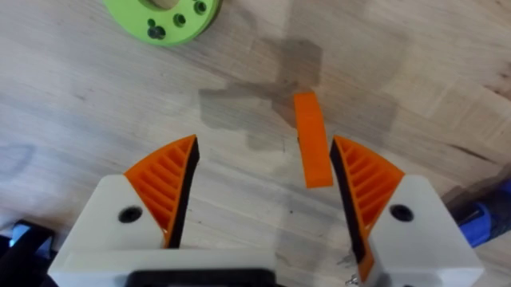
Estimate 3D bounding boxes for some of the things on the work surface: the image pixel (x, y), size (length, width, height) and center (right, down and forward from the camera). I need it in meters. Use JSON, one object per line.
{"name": "orange rectangular block", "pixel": [311, 131], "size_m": [0.041, 0.021, 0.091], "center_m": [0.045, -0.010, 0.241]}

